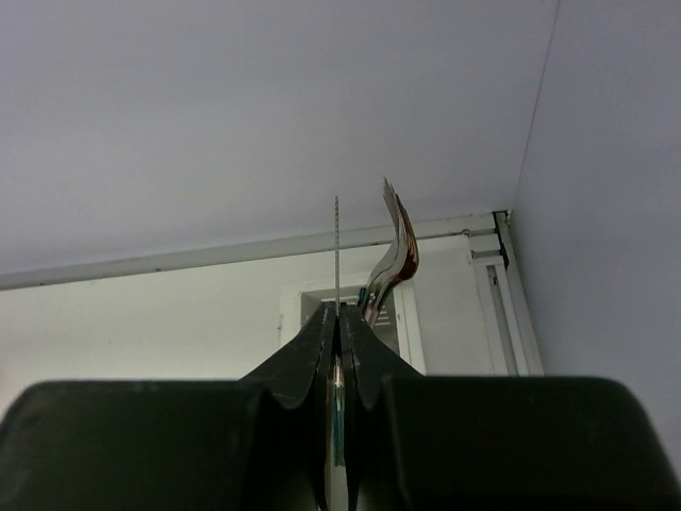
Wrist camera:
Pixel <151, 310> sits 52 centimetres from the camera.
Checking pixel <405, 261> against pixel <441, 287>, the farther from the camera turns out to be pixel <441, 287>.
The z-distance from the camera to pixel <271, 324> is 48 centimetres.
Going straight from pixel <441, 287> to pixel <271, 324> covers 19 centimetres.
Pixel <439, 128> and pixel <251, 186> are 21 centimetres apart.
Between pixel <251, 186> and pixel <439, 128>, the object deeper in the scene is pixel <251, 186>.
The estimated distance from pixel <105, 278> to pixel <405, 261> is 46 centimetres.
